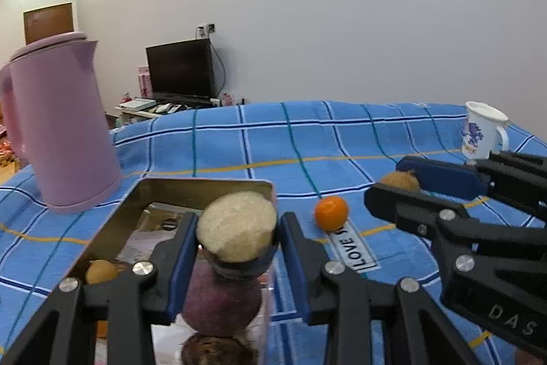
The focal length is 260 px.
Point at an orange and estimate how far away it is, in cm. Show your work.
Position in the image: (332, 212)
Opposite edges: (331, 195), (331, 232)
Span in the image = 232 - 195 = 37 px
Real span ≈ 3.6 cm
Distance = focal length · real span / span in the image = 260 · 3.6 / 37 = 25.3 cm
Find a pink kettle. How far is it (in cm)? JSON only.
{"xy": [58, 120], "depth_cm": 25.2}
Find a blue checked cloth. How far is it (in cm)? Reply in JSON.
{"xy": [289, 141], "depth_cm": 40.3}
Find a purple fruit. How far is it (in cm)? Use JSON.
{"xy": [222, 303], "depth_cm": 11.7}
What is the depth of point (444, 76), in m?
0.971
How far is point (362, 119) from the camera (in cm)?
41.8
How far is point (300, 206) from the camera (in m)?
0.285
